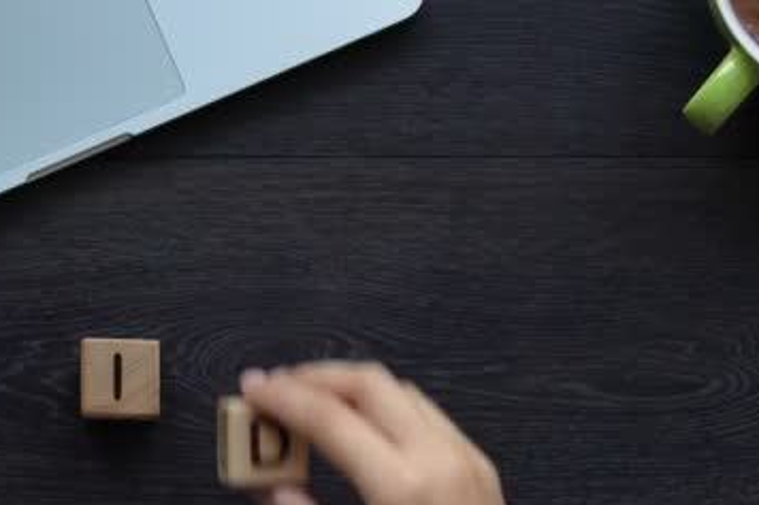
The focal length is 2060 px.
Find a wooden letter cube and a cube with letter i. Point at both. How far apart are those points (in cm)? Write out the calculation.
Wooden letter cube: pixel (256, 450), depth ~ 81.1 cm
Cube with letter i: pixel (120, 380), depth ~ 89.2 cm
Gap across the image ~ 6.6 cm
Depth gap = 89.2 - 81.1 = 8.1 cm
Distance = sqrt(gap across the image**2 + depth gap**2) = sqrt(6.6**2 + 8.1**2) = 10.4 cm
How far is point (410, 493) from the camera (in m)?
0.75
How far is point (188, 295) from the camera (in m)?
0.91
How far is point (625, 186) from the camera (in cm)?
92.4
